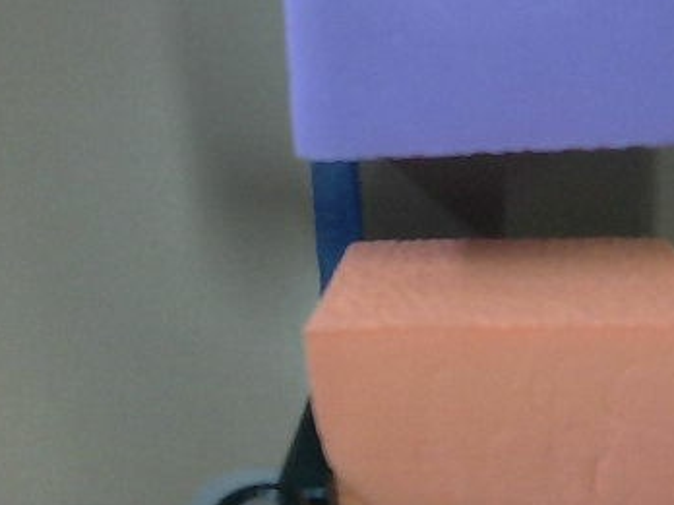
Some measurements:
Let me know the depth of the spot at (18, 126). 20.4 cm
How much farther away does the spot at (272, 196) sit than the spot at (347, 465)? 7.3 cm
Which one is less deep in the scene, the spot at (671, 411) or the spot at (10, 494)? the spot at (671, 411)
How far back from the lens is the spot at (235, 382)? 20.8 cm
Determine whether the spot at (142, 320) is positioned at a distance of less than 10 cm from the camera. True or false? false
